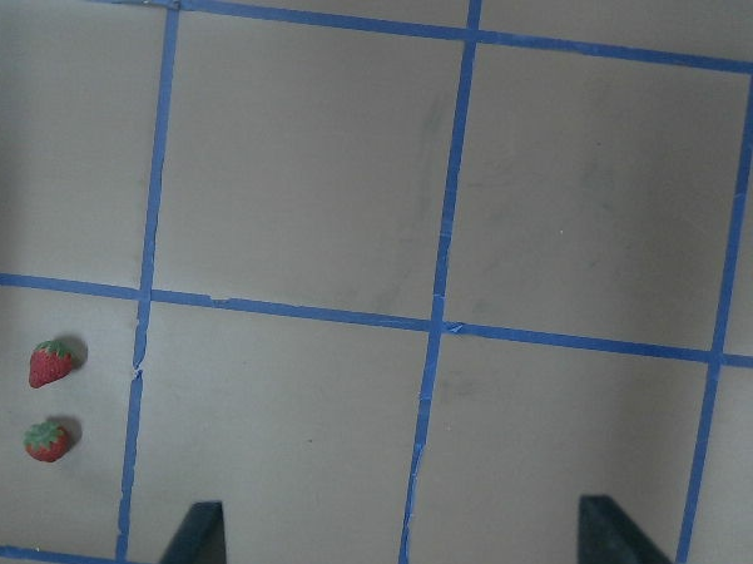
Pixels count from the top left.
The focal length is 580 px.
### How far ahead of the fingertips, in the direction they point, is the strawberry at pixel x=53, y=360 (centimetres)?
29.7 cm

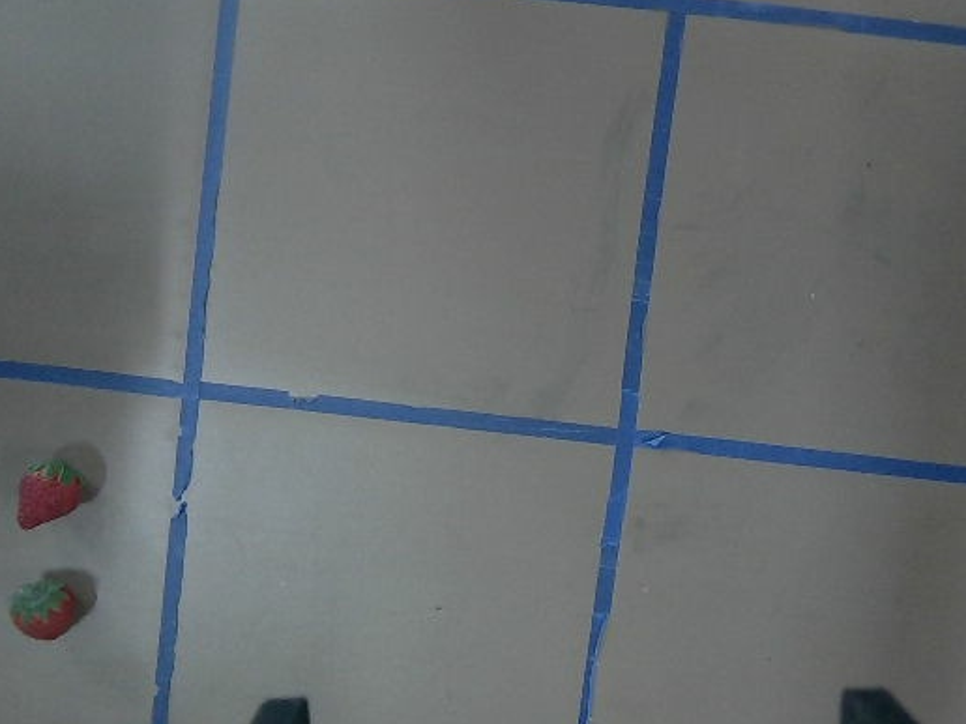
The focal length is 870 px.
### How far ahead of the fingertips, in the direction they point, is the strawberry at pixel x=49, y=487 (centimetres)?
29.6 cm

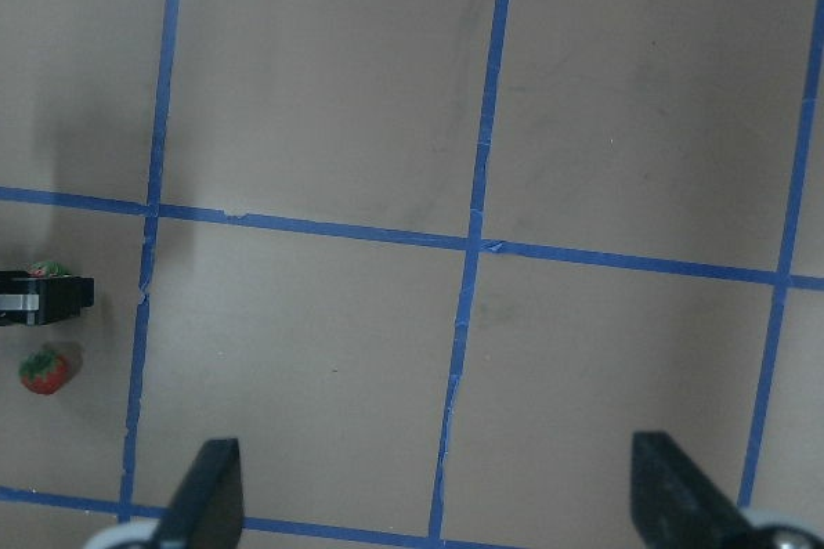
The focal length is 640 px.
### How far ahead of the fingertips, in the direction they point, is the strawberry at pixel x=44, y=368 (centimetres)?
29.8 cm

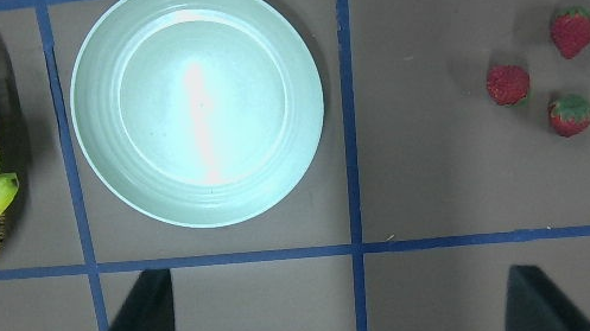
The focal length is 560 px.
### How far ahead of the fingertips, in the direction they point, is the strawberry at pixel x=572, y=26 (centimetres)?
27.6 cm

